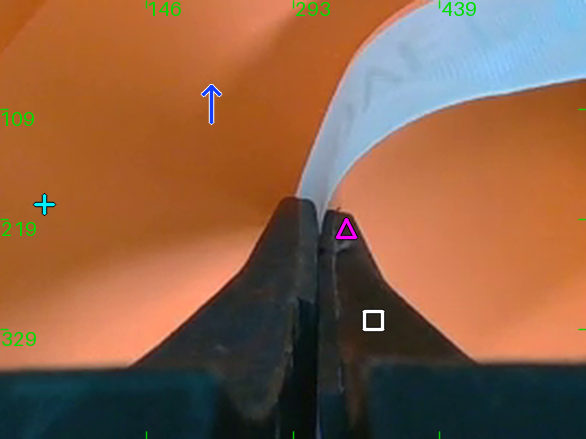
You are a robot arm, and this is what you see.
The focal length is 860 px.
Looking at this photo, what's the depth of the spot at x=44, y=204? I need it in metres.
0.138 m
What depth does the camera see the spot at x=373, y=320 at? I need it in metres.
0.094 m
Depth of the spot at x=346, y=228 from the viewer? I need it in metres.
0.130 m
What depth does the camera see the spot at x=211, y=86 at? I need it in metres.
0.134 m
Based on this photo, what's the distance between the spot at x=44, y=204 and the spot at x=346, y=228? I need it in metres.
0.049 m
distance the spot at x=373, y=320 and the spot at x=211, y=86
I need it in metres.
0.056 m
